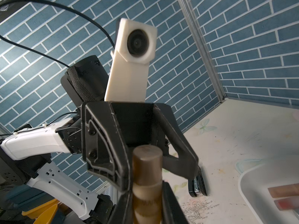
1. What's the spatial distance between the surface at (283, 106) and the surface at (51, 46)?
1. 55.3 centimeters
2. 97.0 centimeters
2
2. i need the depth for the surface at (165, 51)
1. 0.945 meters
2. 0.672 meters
2
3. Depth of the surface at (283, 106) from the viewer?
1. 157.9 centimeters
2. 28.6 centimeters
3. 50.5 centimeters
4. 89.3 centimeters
3
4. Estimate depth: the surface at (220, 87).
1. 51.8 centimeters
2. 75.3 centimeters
2
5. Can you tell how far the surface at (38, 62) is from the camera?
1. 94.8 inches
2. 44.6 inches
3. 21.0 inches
3
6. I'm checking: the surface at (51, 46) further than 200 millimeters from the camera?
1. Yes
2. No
1
